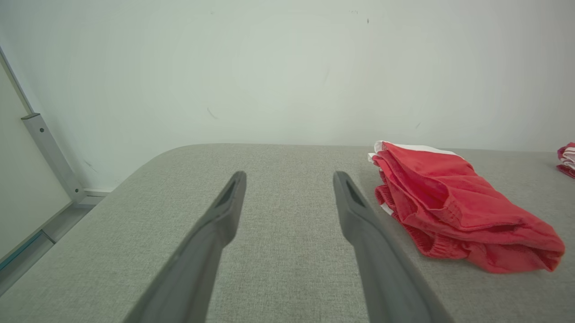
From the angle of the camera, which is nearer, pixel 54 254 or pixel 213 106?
pixel 54 254

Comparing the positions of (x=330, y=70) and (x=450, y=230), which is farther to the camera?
(x=330, y=70)

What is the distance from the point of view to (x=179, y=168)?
0.372 metres

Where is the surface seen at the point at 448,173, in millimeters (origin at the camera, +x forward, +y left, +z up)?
(254, -190, -22)

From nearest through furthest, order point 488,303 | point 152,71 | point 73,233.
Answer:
point 488,303 < point 73,233 < point 152,71

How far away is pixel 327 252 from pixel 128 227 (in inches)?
9.15

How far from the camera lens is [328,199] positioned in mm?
279

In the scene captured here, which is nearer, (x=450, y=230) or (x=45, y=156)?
(x=450, y=230)

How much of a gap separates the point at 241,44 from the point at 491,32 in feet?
1.862

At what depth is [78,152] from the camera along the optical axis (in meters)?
0.649

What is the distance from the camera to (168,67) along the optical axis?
526 mm

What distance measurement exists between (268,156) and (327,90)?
0.833 feet

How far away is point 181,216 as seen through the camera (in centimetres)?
26.4

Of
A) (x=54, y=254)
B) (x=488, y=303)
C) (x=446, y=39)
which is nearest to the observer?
(x=488, y=303)

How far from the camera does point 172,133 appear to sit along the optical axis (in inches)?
23.92

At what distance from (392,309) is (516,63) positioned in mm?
736

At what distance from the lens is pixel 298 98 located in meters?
0.549

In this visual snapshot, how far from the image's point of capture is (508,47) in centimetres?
48.2

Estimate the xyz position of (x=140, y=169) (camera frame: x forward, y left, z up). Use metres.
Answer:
(0.390, 0.265, -0.025)

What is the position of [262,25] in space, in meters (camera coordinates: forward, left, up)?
(0.478, 0.054, 0.288)

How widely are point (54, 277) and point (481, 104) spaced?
33.38 inches

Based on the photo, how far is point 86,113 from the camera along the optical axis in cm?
58.6

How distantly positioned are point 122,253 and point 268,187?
17.8cm
